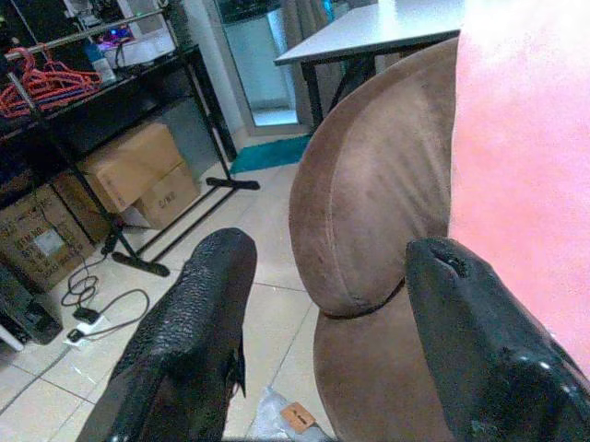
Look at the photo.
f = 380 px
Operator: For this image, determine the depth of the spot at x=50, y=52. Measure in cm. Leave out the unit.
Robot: 127.9
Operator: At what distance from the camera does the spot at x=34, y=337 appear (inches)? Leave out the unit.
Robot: 53.8
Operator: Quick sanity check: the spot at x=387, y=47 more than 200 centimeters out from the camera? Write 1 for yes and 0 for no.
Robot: 0
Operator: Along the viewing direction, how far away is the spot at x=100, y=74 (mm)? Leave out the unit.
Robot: 1564
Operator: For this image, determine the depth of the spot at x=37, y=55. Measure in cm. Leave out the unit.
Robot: 124.9
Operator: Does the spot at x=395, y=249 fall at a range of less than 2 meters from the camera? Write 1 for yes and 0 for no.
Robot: 1
